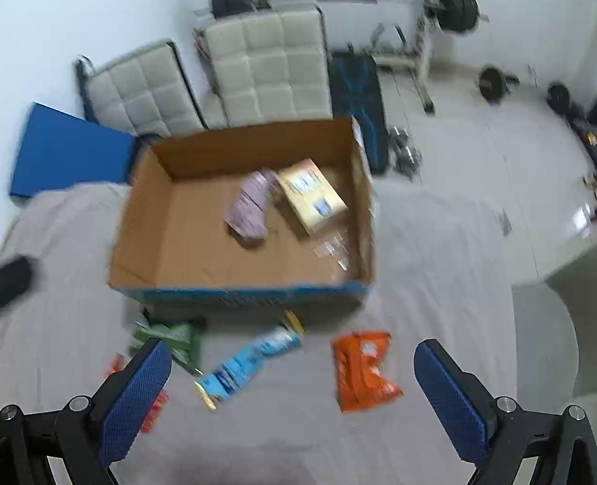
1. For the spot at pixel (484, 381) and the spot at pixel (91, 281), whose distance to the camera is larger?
spot at pixel (91, 281)
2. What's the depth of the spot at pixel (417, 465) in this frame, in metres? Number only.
0.256
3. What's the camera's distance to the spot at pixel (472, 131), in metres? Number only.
1.454
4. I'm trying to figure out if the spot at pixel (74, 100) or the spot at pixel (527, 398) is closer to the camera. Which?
spot at pixel (527, 398)
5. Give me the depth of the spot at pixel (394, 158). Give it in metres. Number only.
1.349
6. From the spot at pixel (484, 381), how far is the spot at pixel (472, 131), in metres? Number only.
1.655
